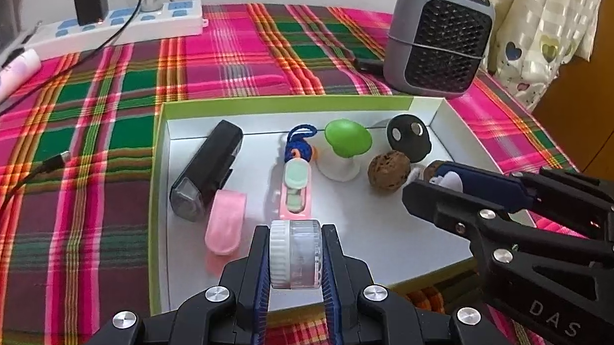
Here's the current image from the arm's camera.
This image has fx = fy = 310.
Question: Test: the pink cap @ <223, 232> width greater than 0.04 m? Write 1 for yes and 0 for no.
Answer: 0

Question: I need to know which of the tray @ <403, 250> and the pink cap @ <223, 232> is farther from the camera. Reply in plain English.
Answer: Between the tray @ <403, 250> and the pink cap @ <223, 232>, the object deeper in the scene is the tray.

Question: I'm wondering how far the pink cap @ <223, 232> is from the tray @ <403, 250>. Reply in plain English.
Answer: The 3D distance between the tray @ <403, 250> and the pink cap @ <223, 232> comes to 0.112 m.

